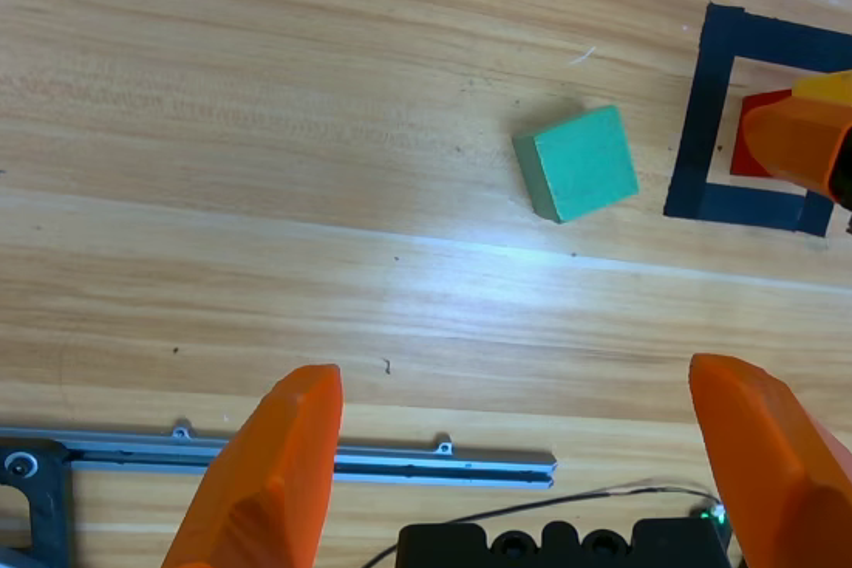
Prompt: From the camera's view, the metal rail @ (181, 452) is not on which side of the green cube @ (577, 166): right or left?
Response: right

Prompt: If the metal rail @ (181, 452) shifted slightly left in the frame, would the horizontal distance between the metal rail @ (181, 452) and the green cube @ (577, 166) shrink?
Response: no

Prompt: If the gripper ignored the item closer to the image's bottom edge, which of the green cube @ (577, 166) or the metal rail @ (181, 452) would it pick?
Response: the green cube

